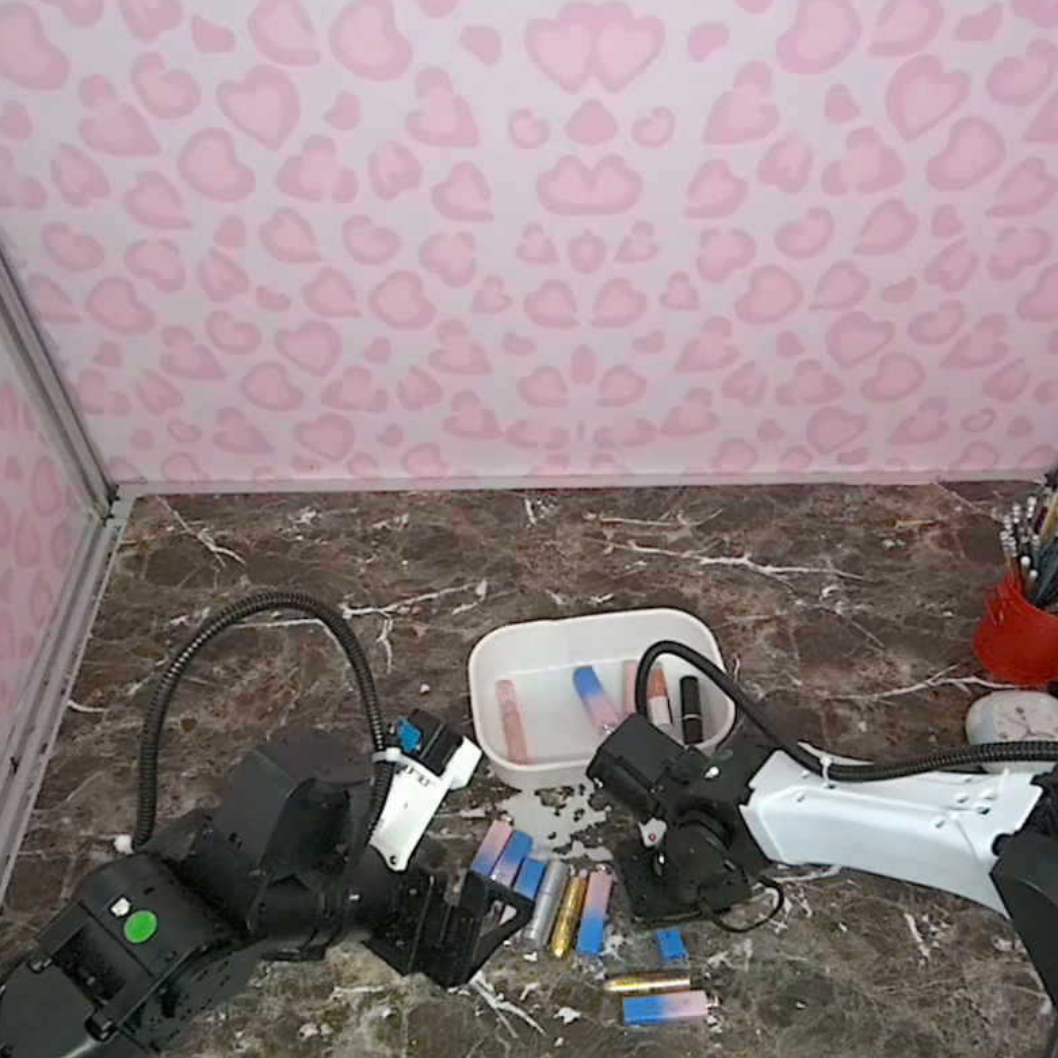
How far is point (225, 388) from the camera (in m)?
1.171
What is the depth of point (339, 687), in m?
1.060
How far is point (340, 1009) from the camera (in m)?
0.852
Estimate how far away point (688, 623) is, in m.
1.025
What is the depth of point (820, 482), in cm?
125.2
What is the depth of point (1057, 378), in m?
1.170
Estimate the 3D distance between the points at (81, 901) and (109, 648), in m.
0.654
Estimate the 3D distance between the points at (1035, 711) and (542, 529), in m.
0.557
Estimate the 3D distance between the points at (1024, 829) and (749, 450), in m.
0.800
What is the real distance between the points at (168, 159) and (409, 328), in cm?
28.8
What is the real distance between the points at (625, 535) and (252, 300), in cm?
49.0
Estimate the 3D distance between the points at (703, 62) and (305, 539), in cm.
66.1
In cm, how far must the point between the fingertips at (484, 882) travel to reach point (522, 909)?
5.2
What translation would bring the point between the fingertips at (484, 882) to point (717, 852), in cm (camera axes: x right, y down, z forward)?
15.4, -3.3, -4.3
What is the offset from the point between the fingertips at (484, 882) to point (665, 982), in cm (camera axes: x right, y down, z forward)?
14.5, 12.8, 14.4
